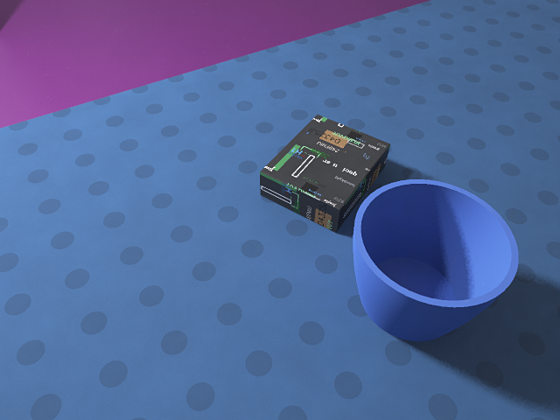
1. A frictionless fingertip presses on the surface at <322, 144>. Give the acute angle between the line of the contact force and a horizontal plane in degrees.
90 deg
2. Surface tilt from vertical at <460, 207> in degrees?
6 deg
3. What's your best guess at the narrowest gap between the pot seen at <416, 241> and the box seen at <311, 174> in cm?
3.2 cm
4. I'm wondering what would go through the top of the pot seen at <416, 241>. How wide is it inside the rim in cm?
9.2 cm
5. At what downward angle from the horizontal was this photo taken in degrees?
49 deg
